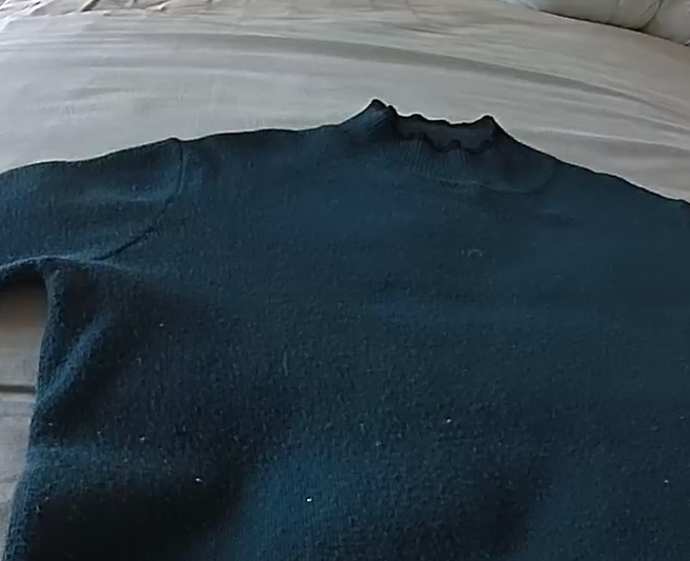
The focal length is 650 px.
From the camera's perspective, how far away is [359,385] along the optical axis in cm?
24.4

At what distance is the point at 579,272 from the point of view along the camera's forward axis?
0.33 m

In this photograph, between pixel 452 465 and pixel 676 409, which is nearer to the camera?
pixel 452 465

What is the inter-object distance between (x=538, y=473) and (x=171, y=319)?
153mm

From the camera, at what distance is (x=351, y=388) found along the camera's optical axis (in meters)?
0.24

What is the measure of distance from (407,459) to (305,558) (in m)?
0.06

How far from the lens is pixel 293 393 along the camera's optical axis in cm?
23.5

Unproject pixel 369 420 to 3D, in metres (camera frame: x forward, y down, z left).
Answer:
(0.231, 0.051, -0.009)

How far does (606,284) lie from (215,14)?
66.8 cm

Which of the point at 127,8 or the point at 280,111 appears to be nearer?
the point at 280,111

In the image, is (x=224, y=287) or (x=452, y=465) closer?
(x=452, y=465)

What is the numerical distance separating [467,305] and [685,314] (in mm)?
132

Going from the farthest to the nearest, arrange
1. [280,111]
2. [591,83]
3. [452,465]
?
[591,83], [280,111], [452,465]

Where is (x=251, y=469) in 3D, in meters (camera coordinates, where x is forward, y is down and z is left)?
(0.204, 0.062, 0.030)

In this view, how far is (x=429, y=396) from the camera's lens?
246 mm

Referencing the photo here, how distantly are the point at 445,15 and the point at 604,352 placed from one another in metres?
0.83

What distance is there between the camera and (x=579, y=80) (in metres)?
0.73

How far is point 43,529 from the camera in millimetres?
167

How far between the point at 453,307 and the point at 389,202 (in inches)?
3.58

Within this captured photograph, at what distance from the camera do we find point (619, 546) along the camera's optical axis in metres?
0.20

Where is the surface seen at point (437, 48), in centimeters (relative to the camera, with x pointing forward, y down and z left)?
(73.7, -28.2, -11.5)

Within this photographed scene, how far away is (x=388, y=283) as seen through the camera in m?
0.29

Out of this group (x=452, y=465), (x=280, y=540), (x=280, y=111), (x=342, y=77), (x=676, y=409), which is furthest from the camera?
(x=342, y=77)
